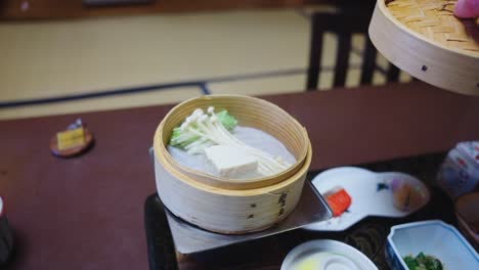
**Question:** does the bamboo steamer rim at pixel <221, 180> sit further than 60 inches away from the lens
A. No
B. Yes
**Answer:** A. No

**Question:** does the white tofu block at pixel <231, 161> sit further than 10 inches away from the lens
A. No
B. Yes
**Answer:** B. Yes

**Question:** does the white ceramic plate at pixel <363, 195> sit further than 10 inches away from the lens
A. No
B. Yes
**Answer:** B. Yes

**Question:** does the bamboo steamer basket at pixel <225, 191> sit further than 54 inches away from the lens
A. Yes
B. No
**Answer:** B. No

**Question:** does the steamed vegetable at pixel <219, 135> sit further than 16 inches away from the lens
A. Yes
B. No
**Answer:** A. Yes

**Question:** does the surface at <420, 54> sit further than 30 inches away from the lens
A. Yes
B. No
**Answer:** B. No

